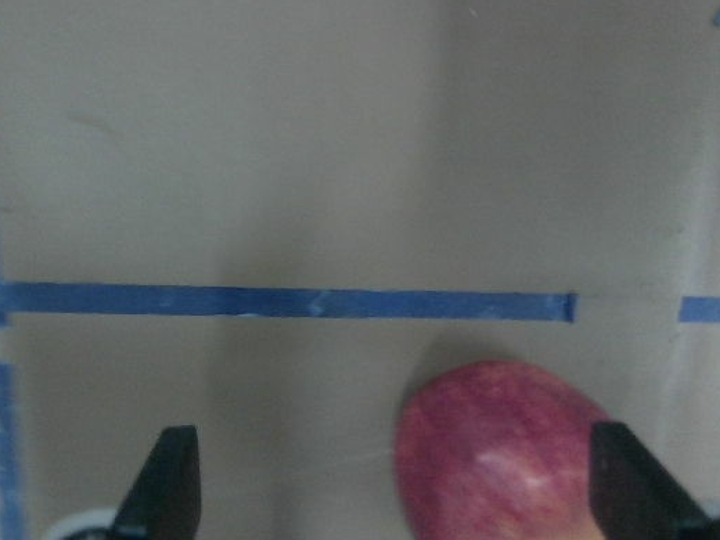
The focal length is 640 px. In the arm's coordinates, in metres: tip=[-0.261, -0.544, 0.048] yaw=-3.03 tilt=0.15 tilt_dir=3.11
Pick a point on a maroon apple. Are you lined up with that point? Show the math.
Maroon apple: at (492, 442)
Going straight down, the gripper lands at: (352, 355)
Error right in the image ≈ 0.034 m
Error up in the image ≈ -0.013 m
Image right, in the arm's axes = (cos(yaw), sin(yaw)) = (cos(-3.03), sin(-3.03)) = (-0.994, -0.111)
Image up, in the arm's axes = (-sin(yaw), cos(yaw)) = (0.111, -0.994)
Move = error right × image right + error up × image up = 0.034 × (-0.994, -0.111) + (-0.013) × (0.111, -0.994) = (-0.035, 0.009) m
Target = tip + move = (-0.261, -0.544) + (-0.035, 0.009) = (-0.296, -0.535) m
Length of the move = √((-0.035)² + 0.009²) = 0.036 m
Lined up (within 0.02 m)? 0.036 ≥ 0.02, so no
